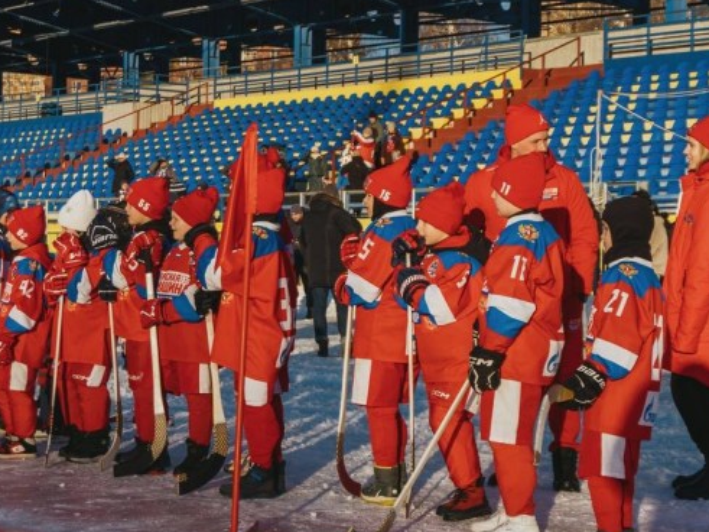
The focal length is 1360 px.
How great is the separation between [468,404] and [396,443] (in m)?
0.58

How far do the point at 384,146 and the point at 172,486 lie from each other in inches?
697

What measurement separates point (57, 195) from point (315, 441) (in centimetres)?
2796

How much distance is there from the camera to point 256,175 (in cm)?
686

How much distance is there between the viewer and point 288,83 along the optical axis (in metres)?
39.8

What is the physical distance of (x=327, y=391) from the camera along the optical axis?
11.9 m

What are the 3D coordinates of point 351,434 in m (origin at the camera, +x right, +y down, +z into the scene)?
(-0.02, 1.18, 9.53)

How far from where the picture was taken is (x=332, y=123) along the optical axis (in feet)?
113

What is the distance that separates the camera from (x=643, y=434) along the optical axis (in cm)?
590

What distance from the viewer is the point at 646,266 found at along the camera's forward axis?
602 centimetres

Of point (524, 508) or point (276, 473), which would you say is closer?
point (524, 508)

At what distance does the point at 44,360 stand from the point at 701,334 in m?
4.52

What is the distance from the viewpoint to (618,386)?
19.2ft

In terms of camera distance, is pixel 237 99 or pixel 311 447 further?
pixel 237 99

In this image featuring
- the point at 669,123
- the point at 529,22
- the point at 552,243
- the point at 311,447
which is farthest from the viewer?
the point at 529,22

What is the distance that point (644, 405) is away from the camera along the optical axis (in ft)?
19.3

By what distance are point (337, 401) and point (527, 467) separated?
539cm

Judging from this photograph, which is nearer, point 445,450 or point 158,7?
point 445,450

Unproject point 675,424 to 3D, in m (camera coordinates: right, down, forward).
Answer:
(2.34, 1.15, 9.79)

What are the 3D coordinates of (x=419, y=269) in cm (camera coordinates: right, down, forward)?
(31, 2, 651)

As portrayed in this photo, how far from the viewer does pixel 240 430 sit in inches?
258

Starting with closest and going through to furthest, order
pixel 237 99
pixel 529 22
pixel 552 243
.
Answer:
1. pixel 552 243
2. pixel 529 22
3. pixel 237 99

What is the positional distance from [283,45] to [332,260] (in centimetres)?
3040
